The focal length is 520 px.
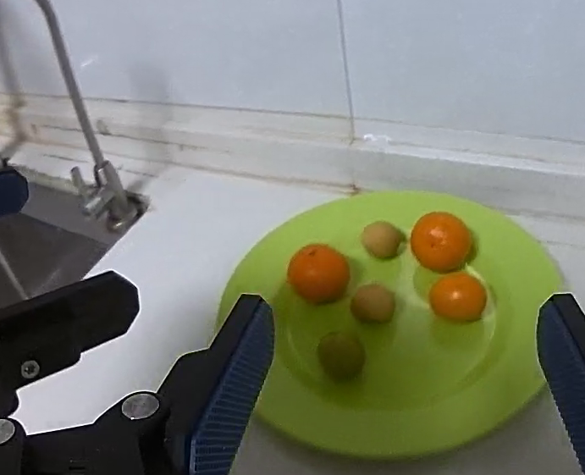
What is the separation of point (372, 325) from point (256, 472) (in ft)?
0.389

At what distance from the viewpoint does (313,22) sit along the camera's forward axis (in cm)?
37.8

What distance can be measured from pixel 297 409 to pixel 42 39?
0.519m

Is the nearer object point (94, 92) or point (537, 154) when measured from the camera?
point (537, 154)

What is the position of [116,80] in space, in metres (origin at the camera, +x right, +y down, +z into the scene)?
(-0.197, -0.160, 0.528)

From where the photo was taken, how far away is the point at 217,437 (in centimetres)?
8.8

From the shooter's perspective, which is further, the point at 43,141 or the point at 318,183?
the point at 43,141

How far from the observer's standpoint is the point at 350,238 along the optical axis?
15.19 inches

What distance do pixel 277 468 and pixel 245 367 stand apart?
192 mm

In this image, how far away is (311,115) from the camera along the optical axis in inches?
17.18

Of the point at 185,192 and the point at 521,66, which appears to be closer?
the point at 521,66

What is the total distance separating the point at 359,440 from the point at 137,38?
412 millimetres

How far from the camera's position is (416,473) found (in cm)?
25.2

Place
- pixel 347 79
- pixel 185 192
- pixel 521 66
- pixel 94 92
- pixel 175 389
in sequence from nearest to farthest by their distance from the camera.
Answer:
pixel 175 389, pixel 521 66, pixel 347 79, pixel 185 192, pixel 94 92

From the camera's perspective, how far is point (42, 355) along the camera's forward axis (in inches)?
4.57

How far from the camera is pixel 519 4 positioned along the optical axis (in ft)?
0.967

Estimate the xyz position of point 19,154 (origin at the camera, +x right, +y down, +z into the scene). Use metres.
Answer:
(-0.380, -0.097, 0.644)

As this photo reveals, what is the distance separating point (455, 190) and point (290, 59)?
17.1cm

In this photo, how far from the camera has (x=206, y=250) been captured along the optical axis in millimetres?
424

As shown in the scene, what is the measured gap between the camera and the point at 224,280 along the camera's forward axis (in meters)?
0.394

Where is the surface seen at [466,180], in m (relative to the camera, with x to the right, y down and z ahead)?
(0.135, -0.043, 0.390)

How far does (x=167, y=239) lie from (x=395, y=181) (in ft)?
0.660

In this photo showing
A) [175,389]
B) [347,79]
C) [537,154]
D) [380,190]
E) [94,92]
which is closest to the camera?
[175,389]
